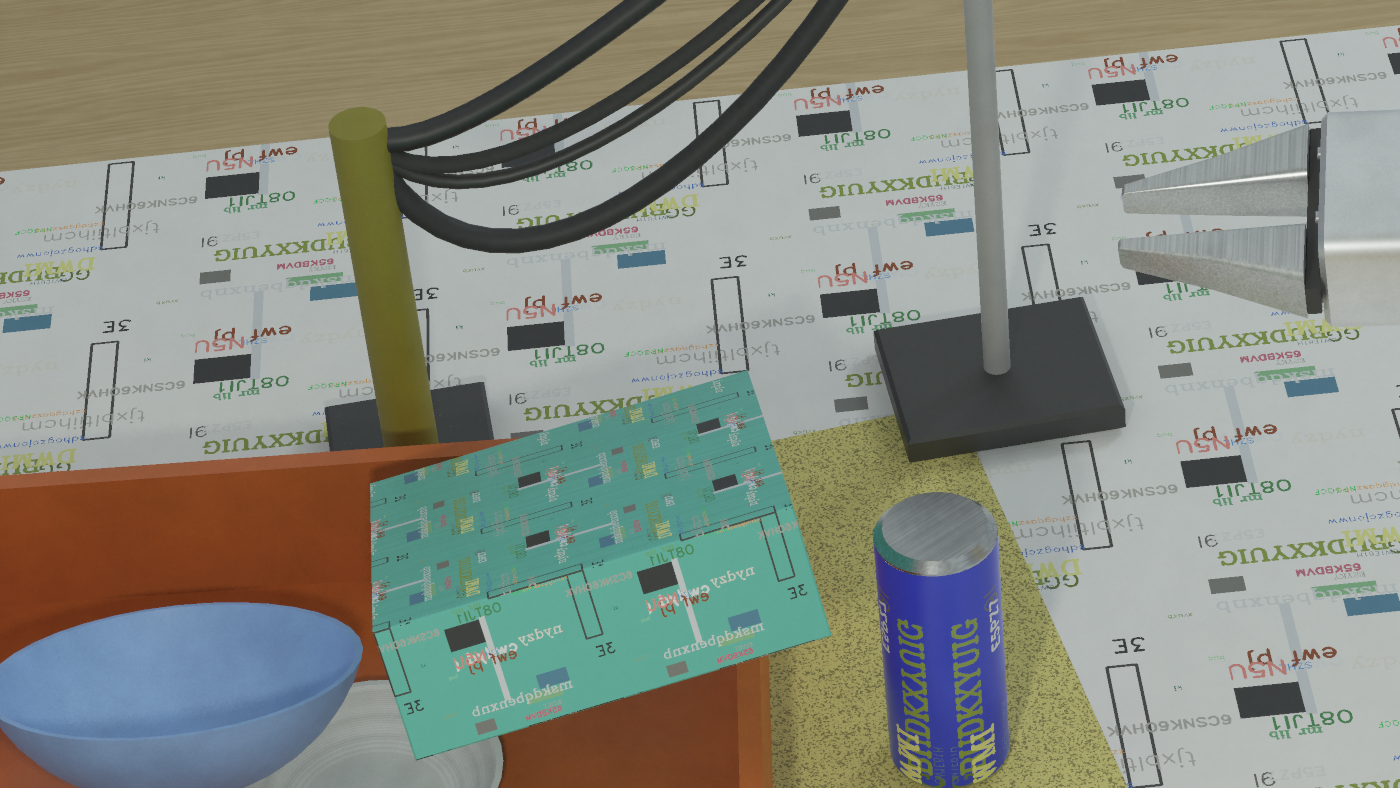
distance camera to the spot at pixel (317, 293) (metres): 2.13
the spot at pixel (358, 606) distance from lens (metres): 1.93
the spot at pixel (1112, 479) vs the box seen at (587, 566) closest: box seen at (587, 566)
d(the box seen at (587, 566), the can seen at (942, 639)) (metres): 0.18
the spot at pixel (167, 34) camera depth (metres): 3.80
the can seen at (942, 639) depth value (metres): 1.74
